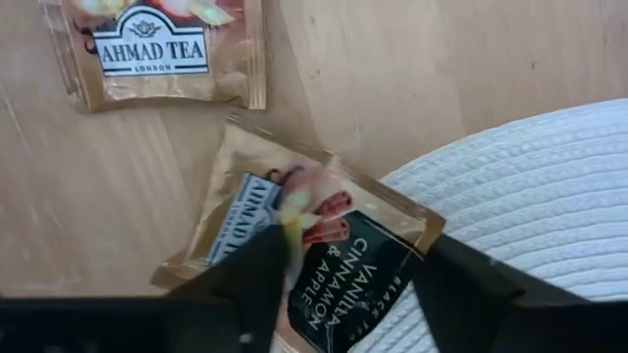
distance camera the surface at (483, 25)
I need it in centimeters. Reply in plain English.
=> The surface at (483, 25) sits 8.7 centimetres from the camera.
Give me the depth of the surface at (305, 158). I need it in centimeters. Reply in plain English.
=> The z-distance from the camera to the surface at (305, 158) is 8.8 centimetres.
camera to the surface at (423, 22) distance pls
I need it in centimeters. Reply in plain English.
=> The estimated depth of the surface at (423, 22) from the camera is 8.6 centimetres.
From where this photo was taken, how far away is the surface at (147, 291)? I need it in centimeters. Reply in plain English.
=> The surface at (147, 291) lies at roughly 10.3 centimetres from the camera.
What distance is there between the surface at (305, 158) and the surface at (101, 122)? I need it in centimeters. Reply in plain English.
=> The real-world distance between the surface at (305, 158) and the surface at (101, 122) is approximately 6.1 centimetres.
